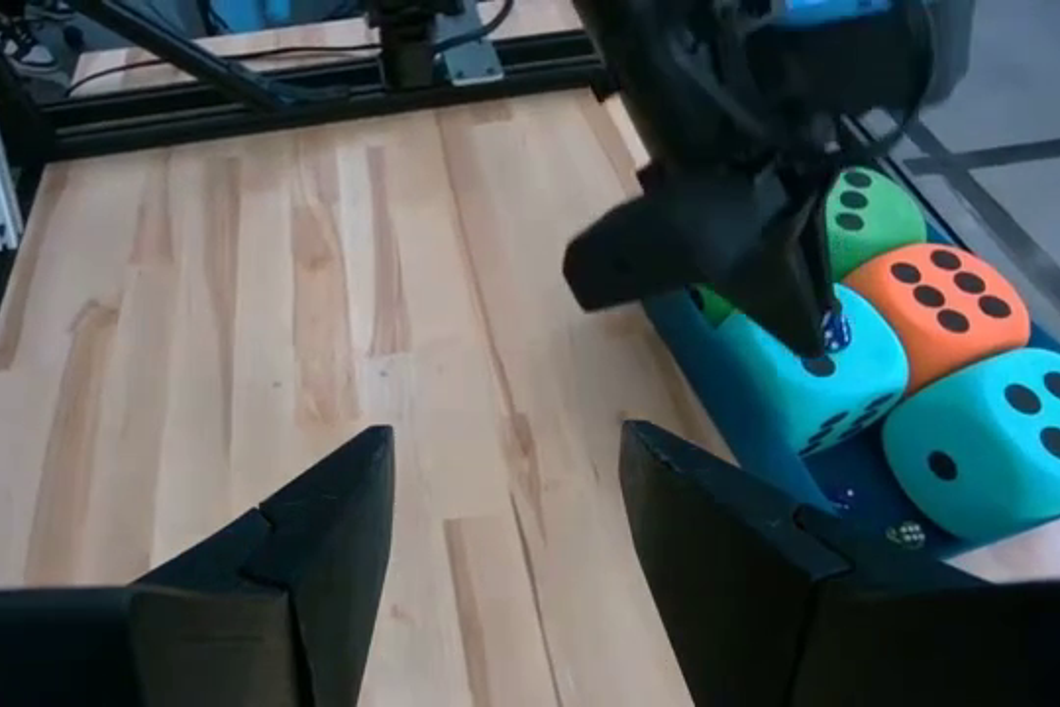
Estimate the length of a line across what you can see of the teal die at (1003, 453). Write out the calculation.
Real span ~ 8.2 cm
Endpoints: (970, 366), (1030, 525)
Apparent span = sqrt((1030 - 970)**2 + (525 - 366)**2) = 170 px
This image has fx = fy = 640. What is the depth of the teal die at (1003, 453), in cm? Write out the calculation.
Distance from the camera = focal length * real span / apparent span = 640 * 8.2 / 170 = 30.9 cm
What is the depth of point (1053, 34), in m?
2.092
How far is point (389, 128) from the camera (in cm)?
61.3
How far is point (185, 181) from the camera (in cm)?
58.1
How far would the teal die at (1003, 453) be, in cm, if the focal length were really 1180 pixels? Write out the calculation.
Distance from the camera = focal length * real span / apparent span = 1180 * 8.2 / 170 = 56.9 cm
